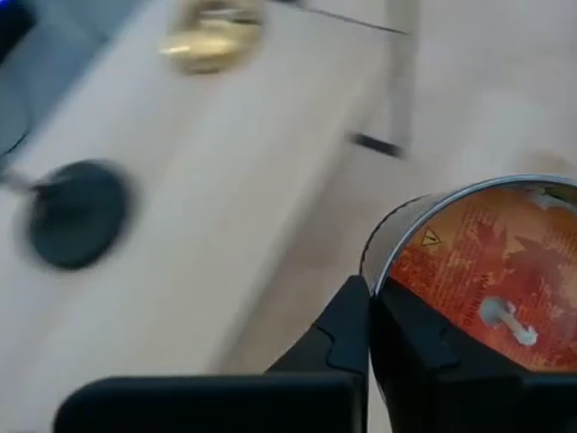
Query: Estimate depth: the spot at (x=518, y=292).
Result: approximately 11.0 centimetres
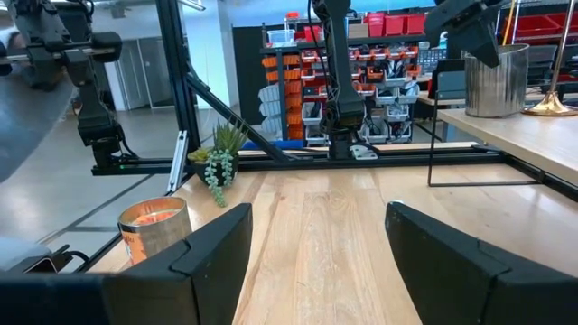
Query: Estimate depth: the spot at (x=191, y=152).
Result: approximately 71.1 centimetres
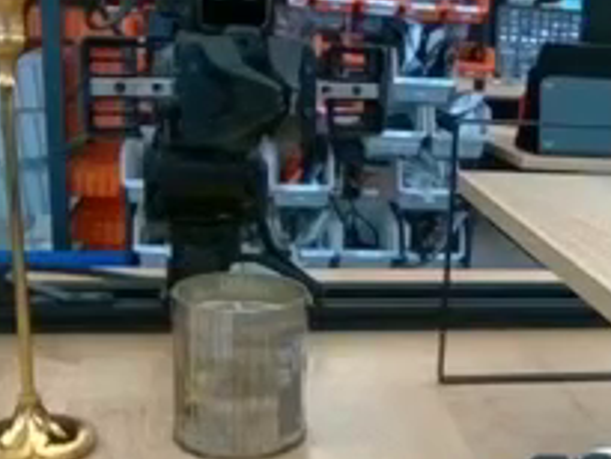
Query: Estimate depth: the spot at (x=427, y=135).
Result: approximately 248.6 centimetres
